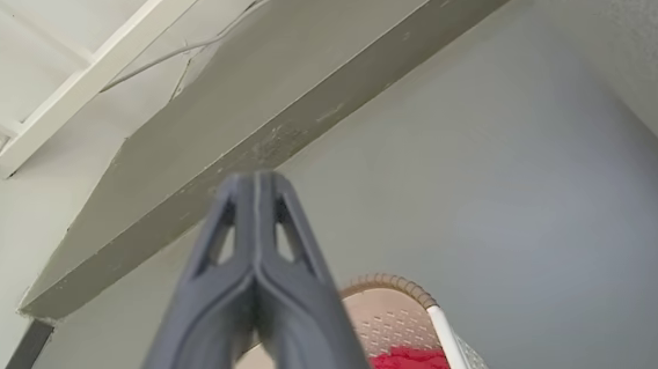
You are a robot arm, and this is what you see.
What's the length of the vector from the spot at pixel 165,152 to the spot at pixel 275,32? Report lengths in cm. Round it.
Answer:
The distance is about 27 cm.
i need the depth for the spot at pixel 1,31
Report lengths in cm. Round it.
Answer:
85 cm.
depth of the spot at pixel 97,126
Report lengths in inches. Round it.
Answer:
Roughly 39 in from the viewpoint.
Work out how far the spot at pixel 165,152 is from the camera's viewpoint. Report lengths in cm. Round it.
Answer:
Its depth is about 91 cm.
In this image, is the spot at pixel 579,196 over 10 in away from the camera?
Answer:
Yes
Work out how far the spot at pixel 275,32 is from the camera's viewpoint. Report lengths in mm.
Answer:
It's 881 mm away.
